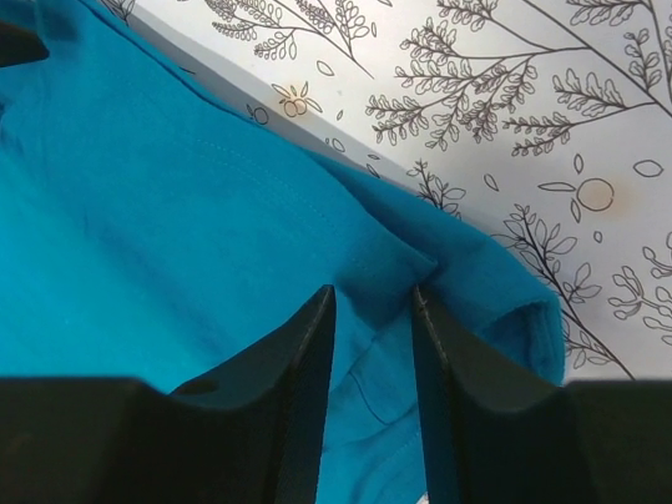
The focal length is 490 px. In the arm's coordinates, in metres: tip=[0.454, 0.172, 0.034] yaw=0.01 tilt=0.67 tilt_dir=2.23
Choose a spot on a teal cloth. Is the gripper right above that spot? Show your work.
Teal cloth: pixel (156, 230)
Spot straight below the gripper: (378, 289)
Error right in the image ≈ -0.101 m
Error up in the image ≈ 0.003 m
Image right, in the arm's axes = (cos(yaw), sin(yaw)) = (cos(0.01), sin(0.01)) = (1.000, 0.010)
Image up, in the arm's axes = (-sin(yaw), cos(yaw)) = (-0.010, 1.000)
Move = error right × image right + error up × image up = -0.101 × (1.000, 0.010) + 0.003 × (-0.010, 1.000) = (-0.101, 0.002) m
New position = tip + move = (0.454, 0.172) + (-0.101, 0.002) = (0.353, 0.174) m
Length of the move = √((-0.101)² + 0.002²) = 0.101 m
Lined up (within 0.02 m)? 0.101 ≥ 0.02, so no
